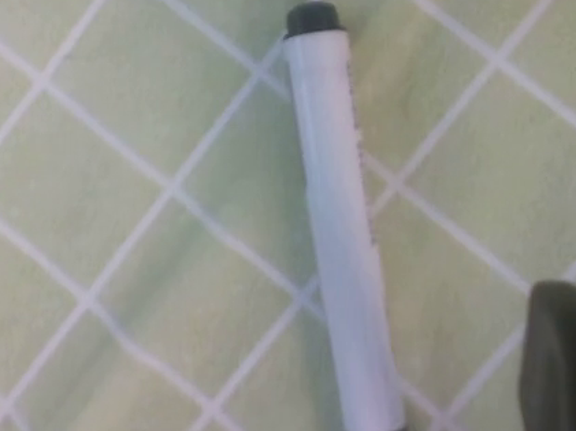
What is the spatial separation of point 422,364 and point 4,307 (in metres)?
0.121

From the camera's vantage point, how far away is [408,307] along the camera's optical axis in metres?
0.221

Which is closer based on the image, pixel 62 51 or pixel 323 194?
pixel 323 194

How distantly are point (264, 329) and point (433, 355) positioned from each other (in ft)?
0.152

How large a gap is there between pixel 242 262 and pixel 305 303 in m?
0.021

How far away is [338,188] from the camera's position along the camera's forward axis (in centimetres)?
20.6

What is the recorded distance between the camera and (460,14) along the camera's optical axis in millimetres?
212

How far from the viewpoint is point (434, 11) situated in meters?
0.213

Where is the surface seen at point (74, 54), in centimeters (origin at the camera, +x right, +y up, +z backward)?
(-6.0, 4.5, -23.3)

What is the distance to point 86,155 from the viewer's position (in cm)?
23.5

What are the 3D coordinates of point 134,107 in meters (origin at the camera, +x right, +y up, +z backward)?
(-0.043, 0.030, -0.230)

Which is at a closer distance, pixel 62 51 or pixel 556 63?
pixel 556 63

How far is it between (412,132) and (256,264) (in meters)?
0.056

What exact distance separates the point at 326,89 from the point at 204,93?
0.039m

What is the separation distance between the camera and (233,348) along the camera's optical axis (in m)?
0.232

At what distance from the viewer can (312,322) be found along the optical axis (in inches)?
8.94

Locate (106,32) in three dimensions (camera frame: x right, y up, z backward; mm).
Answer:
(-51, 51, -230)

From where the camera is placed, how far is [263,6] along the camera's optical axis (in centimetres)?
22.0

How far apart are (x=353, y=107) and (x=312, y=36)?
2.1 centimetres

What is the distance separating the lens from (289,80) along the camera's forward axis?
0.221m
